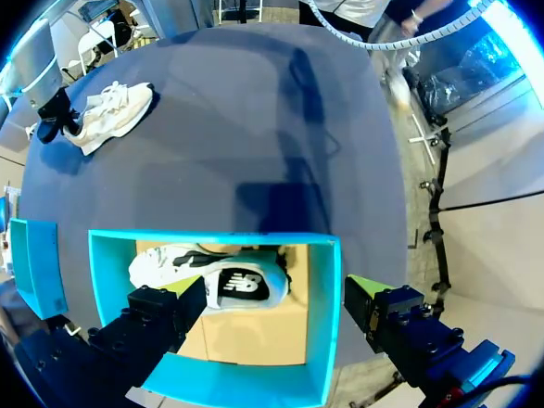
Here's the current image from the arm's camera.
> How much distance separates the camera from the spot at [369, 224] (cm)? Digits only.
36.4
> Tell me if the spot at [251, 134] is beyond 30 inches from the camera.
No
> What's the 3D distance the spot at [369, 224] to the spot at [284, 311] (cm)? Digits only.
24.1
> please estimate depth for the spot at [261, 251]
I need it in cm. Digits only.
33.4
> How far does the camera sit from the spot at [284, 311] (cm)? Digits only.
33.5
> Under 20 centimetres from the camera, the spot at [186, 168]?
No
